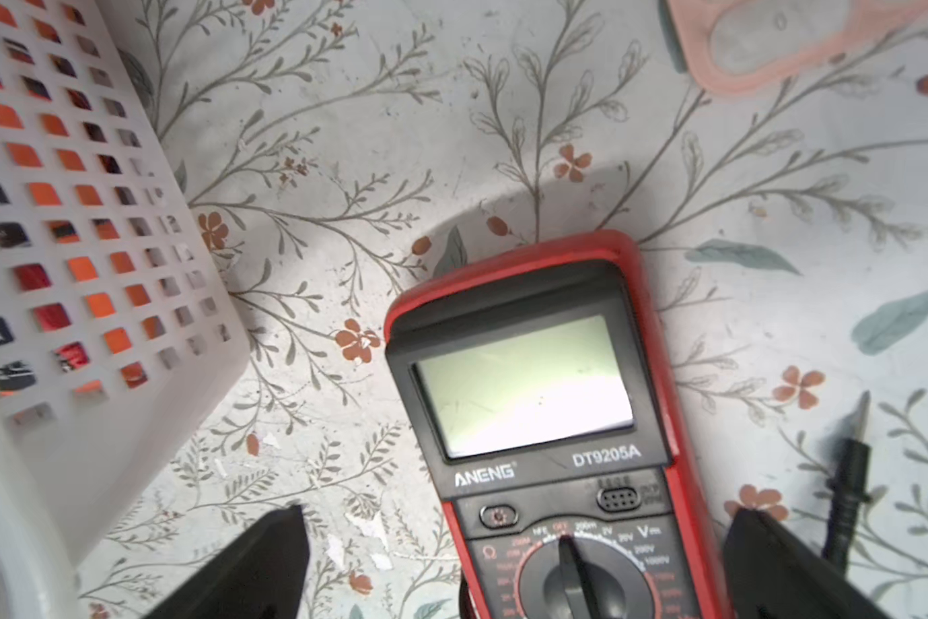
Q: What is the up/down distance the TCP must travel in the tool frame to align with the multimeter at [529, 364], in inches? Digits only. Positive means up.
A: 0.1
Q: What lateral offset do the fingertips have to make up to be aligned with the black probe at [847, 484], in inches? Digits only. Positive means right.
A: 4.2
Q: Along the direction of approach, how far does the multimeter lie ahead of the tips, in inches? Digits only.
A: 2.1
Q: Tool tip moves 4 inches along its heading. Still short of the black probe at [847, 484] afterwards? True or false?
A: false
